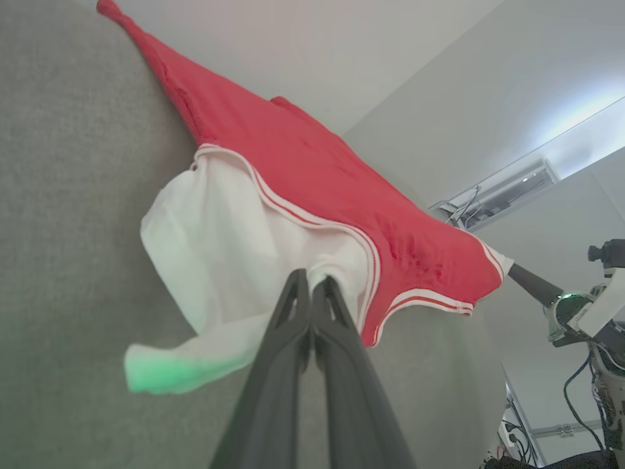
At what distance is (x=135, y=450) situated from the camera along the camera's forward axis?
141 millimetres

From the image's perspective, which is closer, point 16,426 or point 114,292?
point 16,426

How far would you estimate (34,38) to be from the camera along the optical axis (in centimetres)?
20.9

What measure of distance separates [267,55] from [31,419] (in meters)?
0.507

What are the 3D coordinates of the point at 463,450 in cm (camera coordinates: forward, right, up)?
(35.7, 17.0, -24.3)

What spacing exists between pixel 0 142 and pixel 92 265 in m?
0.082

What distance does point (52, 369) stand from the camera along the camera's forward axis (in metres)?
0.133

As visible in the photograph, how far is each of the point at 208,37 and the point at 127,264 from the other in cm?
38.6

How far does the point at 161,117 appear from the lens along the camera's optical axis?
25.2cm

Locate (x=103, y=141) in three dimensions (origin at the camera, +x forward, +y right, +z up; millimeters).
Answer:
(204, -136, 61)

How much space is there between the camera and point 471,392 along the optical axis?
0.429m

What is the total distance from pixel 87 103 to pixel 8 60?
48mm

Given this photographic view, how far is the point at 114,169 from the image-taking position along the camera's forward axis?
0.652ft

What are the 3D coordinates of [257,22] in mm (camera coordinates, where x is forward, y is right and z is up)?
(434, -77, 296)

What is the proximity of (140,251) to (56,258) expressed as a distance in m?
0.040

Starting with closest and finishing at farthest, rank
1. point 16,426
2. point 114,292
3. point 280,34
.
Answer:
point 16,426
point 114,292
point 280,34

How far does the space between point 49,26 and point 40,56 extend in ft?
0.139

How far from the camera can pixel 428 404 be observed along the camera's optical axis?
1.105ft

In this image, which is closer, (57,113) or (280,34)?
(57,113)

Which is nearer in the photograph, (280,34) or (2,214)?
(2,214)

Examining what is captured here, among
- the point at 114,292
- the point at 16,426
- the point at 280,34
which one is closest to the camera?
the point at 16,426

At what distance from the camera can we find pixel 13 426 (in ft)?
0.385

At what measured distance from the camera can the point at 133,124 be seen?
22.9 centimetres
